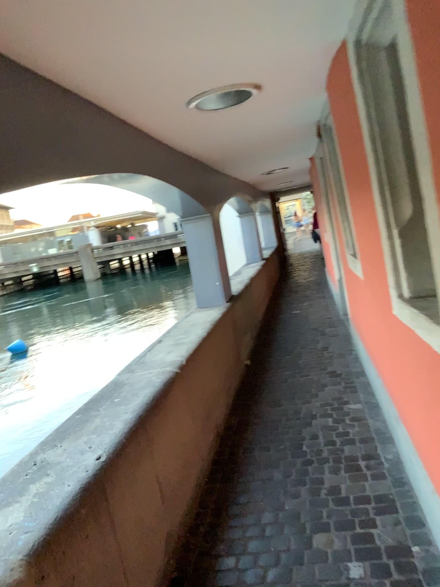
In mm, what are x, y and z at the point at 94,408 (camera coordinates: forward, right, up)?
(2268, -580, -561)

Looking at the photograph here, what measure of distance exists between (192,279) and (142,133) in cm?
207

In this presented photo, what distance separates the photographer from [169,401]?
242 cm

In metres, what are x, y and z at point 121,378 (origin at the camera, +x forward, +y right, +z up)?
(2.63, -0.52, -0.49)

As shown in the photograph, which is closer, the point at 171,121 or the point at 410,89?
the point at 410,89

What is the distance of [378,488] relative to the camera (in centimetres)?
235

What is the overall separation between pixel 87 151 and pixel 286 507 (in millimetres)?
1863

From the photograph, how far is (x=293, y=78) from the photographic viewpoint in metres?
2.37

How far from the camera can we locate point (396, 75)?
1742 millimetres

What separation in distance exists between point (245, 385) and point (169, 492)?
1986 millimetres

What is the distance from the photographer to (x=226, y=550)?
84.2 inches

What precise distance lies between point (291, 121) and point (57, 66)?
211cm

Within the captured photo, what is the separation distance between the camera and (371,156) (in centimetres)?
199

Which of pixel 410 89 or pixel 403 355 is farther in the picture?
pixel 403 355

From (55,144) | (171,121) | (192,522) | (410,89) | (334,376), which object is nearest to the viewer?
(410,89)

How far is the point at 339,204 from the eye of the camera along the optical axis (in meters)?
4.30

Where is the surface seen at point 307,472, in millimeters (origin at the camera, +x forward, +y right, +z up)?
(2611, 471, -989)

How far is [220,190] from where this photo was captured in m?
4.84

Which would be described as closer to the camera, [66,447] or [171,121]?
[66,447]

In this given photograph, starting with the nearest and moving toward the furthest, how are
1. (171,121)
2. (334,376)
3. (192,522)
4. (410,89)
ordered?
(410,89) < (192,522) < (171,121) < (334,376)

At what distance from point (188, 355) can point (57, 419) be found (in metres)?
1.00

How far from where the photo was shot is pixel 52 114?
174 centimetres

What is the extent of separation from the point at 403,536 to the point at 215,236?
313 centimetres
